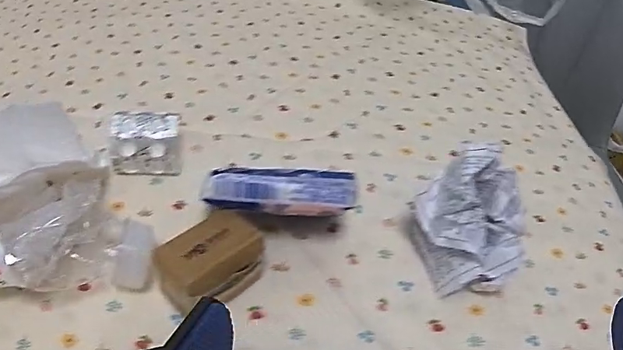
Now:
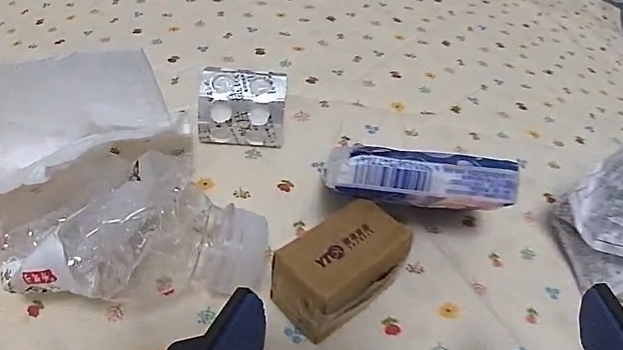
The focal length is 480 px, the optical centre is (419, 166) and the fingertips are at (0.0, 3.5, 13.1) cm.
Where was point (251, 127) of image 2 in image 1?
[151, 159]
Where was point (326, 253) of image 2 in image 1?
[192, 250]
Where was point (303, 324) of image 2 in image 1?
[180, 308]
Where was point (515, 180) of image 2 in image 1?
[355, 188]
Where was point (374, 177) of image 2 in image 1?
[229, 190]
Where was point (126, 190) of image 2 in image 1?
[50, 208]
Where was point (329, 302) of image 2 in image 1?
[191, 286]
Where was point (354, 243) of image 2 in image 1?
[215, 242]
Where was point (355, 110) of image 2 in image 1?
[243, 141]
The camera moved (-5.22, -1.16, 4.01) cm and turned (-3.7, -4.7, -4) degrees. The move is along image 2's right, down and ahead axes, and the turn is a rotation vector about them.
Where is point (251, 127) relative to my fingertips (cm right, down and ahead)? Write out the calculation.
In image 1: (151, 159)
Lens distortion: too large to triangulate
Depth by eye ≈ 21.4 cm
Right of the camera ≈ -7.8 cm
Down from the camera ≈ -1.9 cm
Offset = (right, down, depth) - fingertips = (-7.8, -1.9, 21.4) - (0.0, 3.5, 13.1) = (-7.8, -5.4, 8.3) cm
Between the fingers? no
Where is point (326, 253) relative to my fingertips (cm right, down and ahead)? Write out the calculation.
In image 1: (192, 250)
Lens distortion: too large to triangulate
Depth by eye ≈ 15.6 cm
Right of the camera = (x - centre x) × depth / focal length = (326 - 419) × 15.6 / 480 = -3.0 cm
Down from the camera = (y - centre y) × depth / focal length = (253 - 166) × 15.6 / 480 = 2.8 cm
Offset = (right, down, depth) - fingertips = (-3.0, 2.8, 15.6) - (0.0, 3.5, 13.1) = (-3.0, -0.7, 2.5) cm
Between the fingers? no
